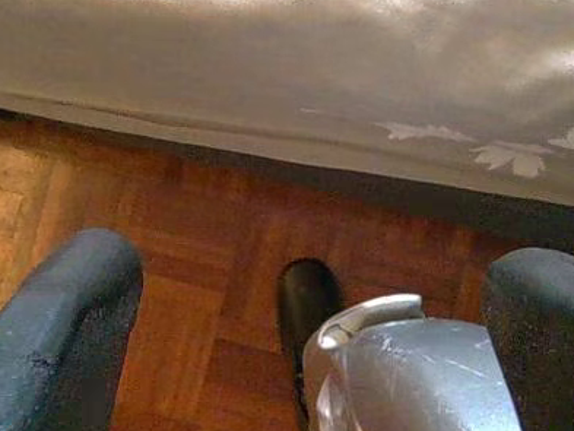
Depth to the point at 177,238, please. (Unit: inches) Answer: around 26.0 in
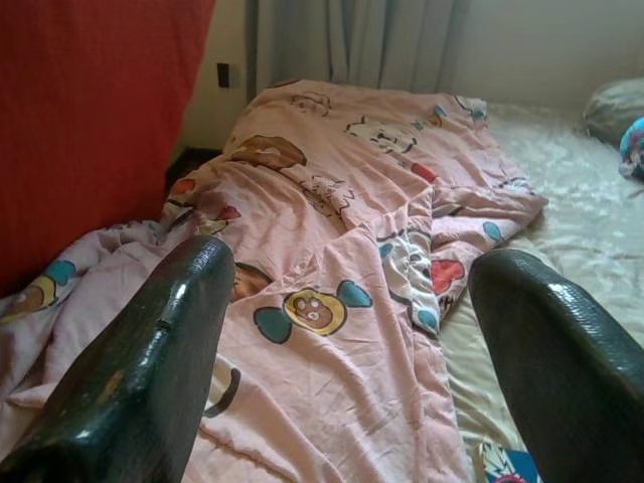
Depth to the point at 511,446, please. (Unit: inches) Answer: around 16.6 in
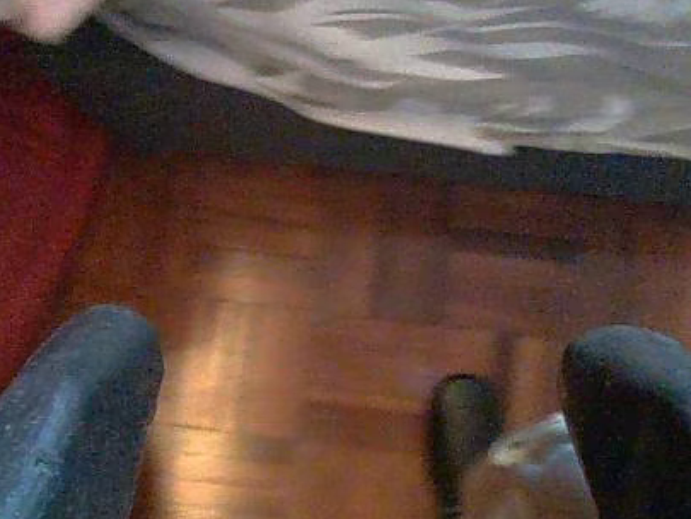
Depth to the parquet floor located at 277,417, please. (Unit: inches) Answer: around 26.2 in
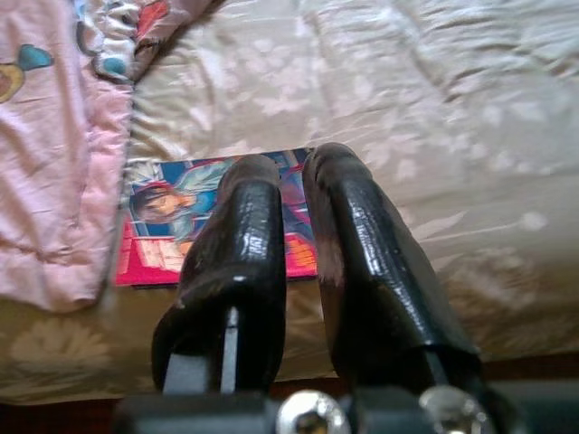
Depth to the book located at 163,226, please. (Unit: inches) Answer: around 14.9 in
